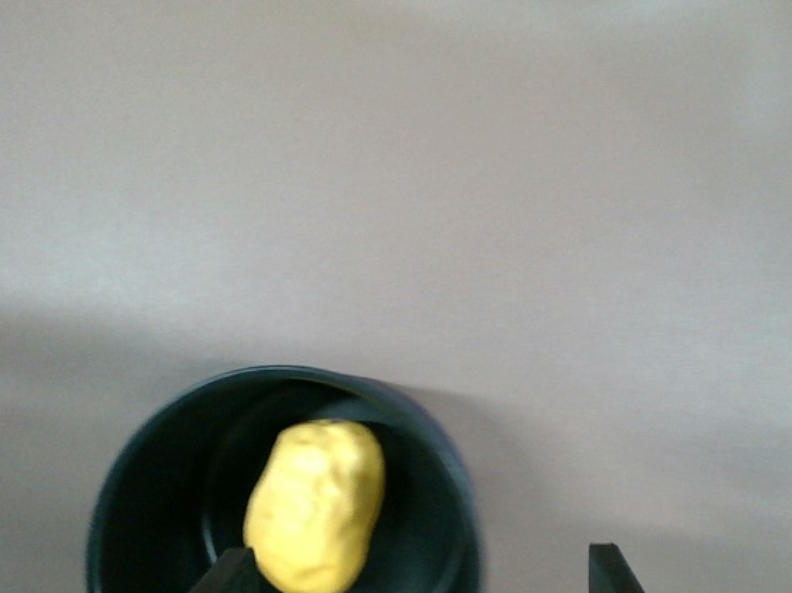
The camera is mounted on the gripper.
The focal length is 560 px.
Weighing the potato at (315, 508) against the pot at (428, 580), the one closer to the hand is the potato.
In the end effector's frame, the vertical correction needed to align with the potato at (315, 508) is 2.5 cm down.
